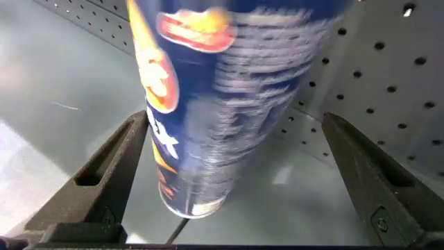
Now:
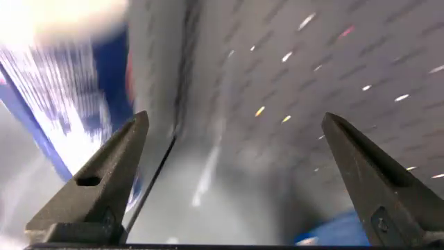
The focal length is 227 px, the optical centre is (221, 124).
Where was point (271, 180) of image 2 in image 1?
hidden
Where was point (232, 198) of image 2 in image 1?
[304, 207]
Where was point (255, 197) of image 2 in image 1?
[334, 213]
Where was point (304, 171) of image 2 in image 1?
hidden
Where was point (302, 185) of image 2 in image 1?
hidden
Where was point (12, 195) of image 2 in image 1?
[92, 151]
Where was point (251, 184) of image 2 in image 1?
[330, 196]
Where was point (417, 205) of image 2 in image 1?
on the gripper
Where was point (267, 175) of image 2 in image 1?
hidden
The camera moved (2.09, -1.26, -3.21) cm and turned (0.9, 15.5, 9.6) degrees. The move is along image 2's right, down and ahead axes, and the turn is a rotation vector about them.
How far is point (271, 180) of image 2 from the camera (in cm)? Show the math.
Match in image 1: hidden, so can't triangulate
Depth by eye ≈ 30.4 cm
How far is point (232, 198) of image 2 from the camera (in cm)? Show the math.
Match in image 1: (304, 207)
Lens distortion: small
With the camera's turn undone = (304, 207) rotated by (-0.9, -15.5, -9.6) degrees = (252, 196)
Shift in x = 252 - 232 = 20 px
Pixels from centre = 252 - 221 = 31 px
Depth = (focal length * move right - pixels from centre * move ahead) / shift = (227 * 2.09 - 31 * (-3.21)) / 20 = (474.43 - (-99.51)) / 20 = 573.94 / 20 = 28.7 cm
